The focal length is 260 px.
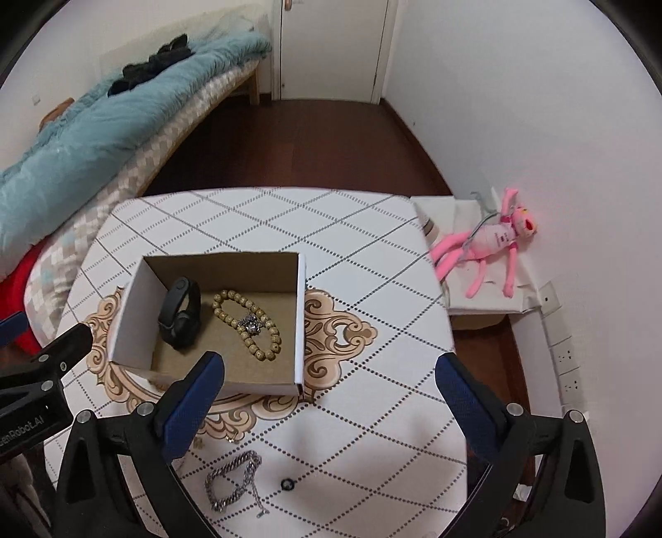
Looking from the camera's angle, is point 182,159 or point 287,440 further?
point 182,159

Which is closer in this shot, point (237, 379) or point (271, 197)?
point (237, 379)

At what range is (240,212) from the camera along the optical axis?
349mm

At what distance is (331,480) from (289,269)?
8.26 inches

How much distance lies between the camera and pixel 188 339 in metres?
0.232

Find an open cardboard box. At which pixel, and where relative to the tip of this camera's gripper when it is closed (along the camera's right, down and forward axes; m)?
(124,323), offset (-0.194, 0.003, 0.051)

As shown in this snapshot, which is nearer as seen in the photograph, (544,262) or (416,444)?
(416,444)

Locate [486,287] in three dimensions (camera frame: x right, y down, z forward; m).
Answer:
(0.438, 0.018, 0.616)

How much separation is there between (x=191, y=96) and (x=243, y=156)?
542 millimetres

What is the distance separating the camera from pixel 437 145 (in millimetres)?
1091

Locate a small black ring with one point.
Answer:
(286, 483)

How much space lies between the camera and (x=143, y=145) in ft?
1.507

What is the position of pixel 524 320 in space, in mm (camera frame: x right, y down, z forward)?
(603, 121, 613)

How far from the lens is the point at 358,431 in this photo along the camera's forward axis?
0.212m

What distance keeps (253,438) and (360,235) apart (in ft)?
0.911

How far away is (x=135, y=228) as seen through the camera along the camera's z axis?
0.323 metres

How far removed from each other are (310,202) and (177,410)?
1.130 feet

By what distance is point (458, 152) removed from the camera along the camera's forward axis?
0.913 meters

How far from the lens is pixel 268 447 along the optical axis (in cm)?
19.6

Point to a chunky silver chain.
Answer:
(231, 480)

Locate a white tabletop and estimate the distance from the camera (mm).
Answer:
(265, 215), 348 mm
